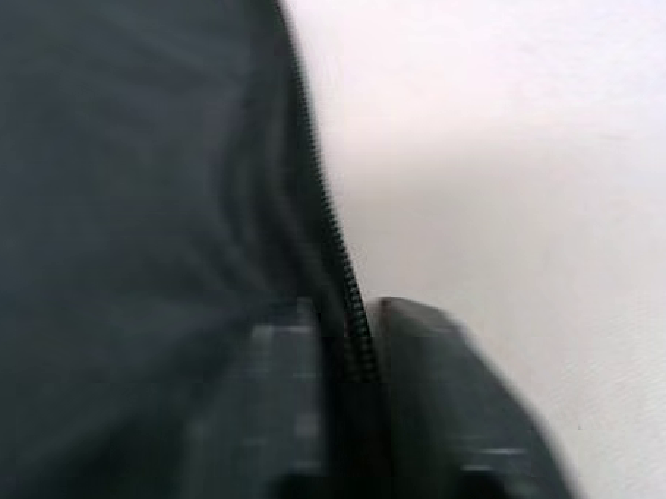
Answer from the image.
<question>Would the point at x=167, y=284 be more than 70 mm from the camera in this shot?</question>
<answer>yes</answer>
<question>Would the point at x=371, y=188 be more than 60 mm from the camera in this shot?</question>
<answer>yes</answer>
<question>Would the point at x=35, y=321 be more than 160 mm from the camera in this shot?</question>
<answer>no</answer>
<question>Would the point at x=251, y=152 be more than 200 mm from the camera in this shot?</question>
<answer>no</answer>
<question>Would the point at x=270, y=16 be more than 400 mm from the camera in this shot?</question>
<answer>no</answer>
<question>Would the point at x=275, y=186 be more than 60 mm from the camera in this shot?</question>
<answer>yes</answer>
